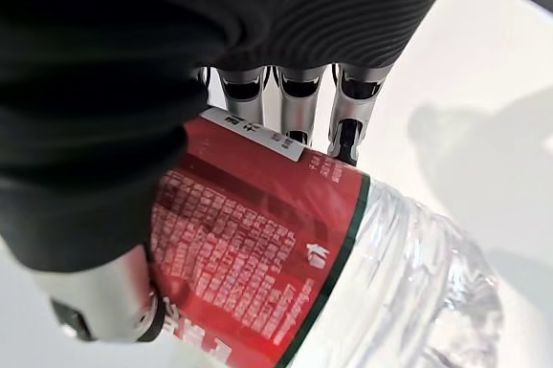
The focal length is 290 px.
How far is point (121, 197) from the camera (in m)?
0.058
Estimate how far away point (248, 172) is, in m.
0.090
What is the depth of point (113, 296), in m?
0.075
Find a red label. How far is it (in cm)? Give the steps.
Pixel: (252, 243)
Endpoints: (198, 345), (282, 156)
Size in the image = √((282 - 198)² + (345 - 156)²) = 207 px
Physical size ≈ 6.3 cm
Depth = focal length × physical size / size in the image = 290 × 6.3 / 207 = 8.8 cm
